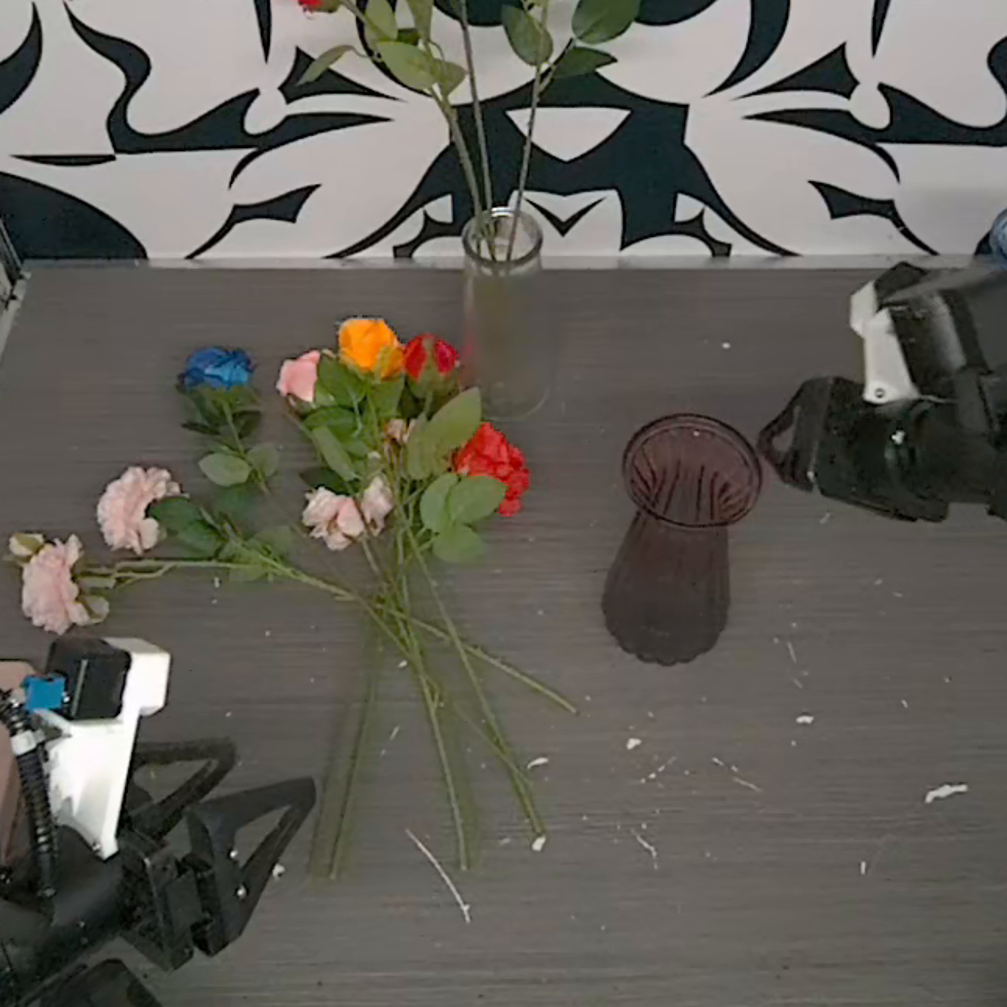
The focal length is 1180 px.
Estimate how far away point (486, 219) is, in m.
1.000
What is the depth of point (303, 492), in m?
1.030
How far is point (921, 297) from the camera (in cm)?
59.4
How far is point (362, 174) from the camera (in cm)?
119.7
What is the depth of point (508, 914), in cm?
83.5
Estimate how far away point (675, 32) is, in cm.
109.0
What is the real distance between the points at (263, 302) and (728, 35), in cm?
53.6
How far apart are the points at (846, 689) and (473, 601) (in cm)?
30.8
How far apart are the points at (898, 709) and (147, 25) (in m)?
0.872
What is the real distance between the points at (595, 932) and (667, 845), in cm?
8.2
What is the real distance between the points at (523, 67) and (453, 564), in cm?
41.6
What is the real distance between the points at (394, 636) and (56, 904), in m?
0.440
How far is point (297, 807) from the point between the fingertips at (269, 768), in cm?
4.0
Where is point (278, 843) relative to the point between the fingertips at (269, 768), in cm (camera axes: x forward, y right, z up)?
-4.4, 1.4, -2.3
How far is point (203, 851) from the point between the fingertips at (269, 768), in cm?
8.9
